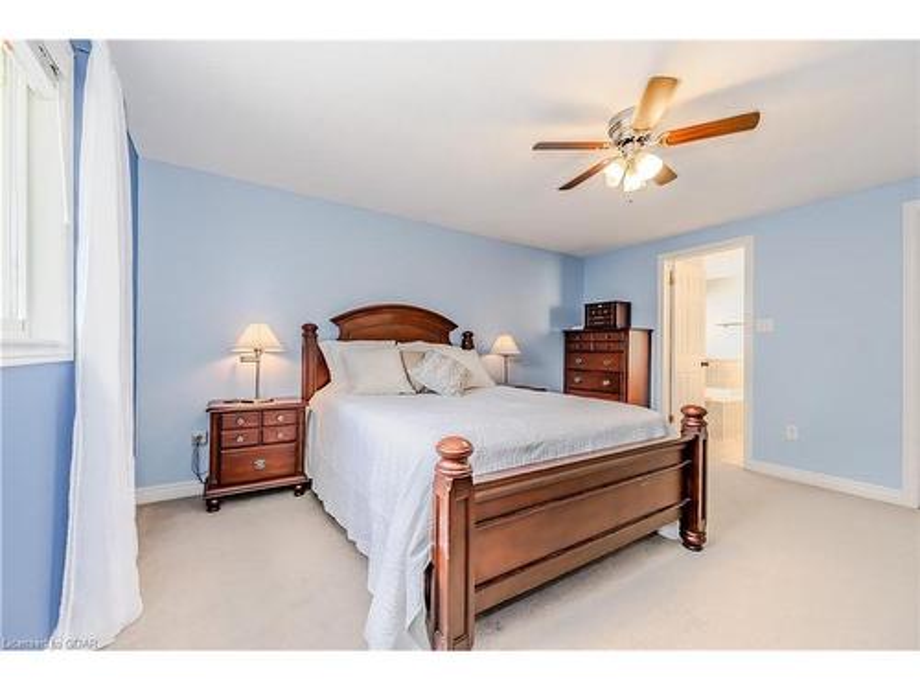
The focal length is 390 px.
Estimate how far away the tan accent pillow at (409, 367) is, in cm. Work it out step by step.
Edge pixels: (415, 350), (415, 392)
Real span ≈ 33.6 cm
Span in the image = 392 − 350 = 42 px
Distance = focal length × real span ÷ span in the image = 390 × 33.6 ÷ 42 = 312.0 cm
